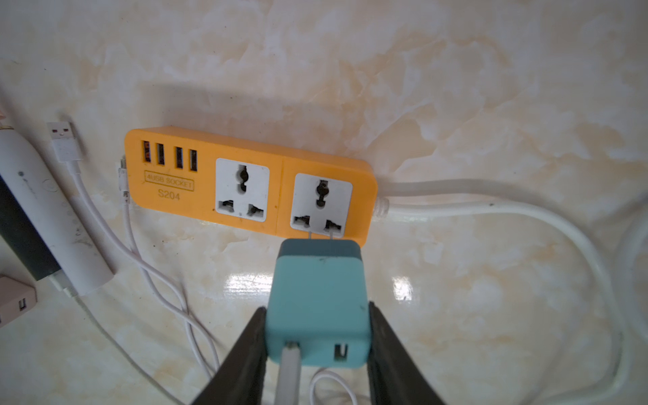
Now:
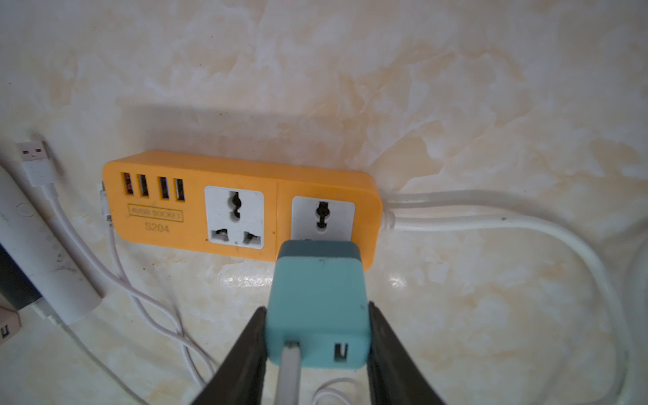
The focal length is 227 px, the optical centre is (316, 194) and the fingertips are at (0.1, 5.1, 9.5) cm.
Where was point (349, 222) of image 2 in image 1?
[346, 201]
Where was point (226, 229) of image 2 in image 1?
[232, 200]
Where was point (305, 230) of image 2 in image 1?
[305, 206]
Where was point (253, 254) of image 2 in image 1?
[255, 226]
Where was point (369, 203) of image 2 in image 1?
[365, 183]
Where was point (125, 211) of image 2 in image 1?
[141, 177]
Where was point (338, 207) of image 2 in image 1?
[336, 186]
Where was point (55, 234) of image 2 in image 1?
[75, 210]
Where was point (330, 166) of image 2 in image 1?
[330, 147]
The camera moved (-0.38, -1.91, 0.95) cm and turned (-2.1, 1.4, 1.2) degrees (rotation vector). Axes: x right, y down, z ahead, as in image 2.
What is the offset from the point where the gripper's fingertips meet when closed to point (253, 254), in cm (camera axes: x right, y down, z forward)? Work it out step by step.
In image 1: (255, 226)
Lens distortion: small
With the camera's turn undone = (255, 226) rotated by (2.1, -1.4, -1.2) degrees = (250, 219)
Parallax in y = 219 − 254 = -35 px
Pixels from centre = 219 − 194 = 25 px
Depth = (focal length × move down − pixels from centre × move ahead) ÷ parallax = (227 × (-1.91) − 25 × 0.95) ÷ (-35) = (-433.57 − 23.75) ÷ (-35) = -457.32 ÷ (-35) = 13.1 cm
Right of the camera ≈ -3.7 cm
Down from the camera ≈ 3.2 cm
From the fingertips = (right, down, depth) − fingertips = (-3.7, 3.2, 13.1) − (0.1, 5.1, 9.5) = (-3.8, -1.9, 3.6) cm
Between the fingers? no
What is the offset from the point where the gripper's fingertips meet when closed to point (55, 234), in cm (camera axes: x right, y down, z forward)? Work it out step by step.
In image 1: (75, 210)
Lens distortion: small, but non-square pixels can throw off triangulation
Depth by eye ≈ 18.1 cm
Right of the camera ≈ -20.9 cm
Down from the camera ≈ 3.0 cm
From the fingertips = (right, down, depth) − fingertips = (-20.9, 3.0, 18.1) − (0.1, 5.1, 9.5) = (-21.0, -2.1, 8.6) cm
Between the fingers? no
